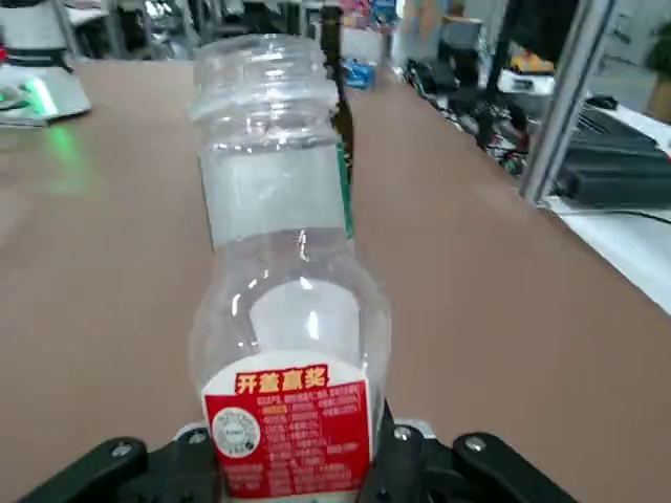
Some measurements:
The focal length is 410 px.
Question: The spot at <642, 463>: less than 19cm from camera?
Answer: No.

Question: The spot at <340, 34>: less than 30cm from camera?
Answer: No.

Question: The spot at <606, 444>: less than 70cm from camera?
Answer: Yes.

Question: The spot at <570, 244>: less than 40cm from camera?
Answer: No.

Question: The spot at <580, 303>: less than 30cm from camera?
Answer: No.

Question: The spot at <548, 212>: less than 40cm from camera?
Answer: No.

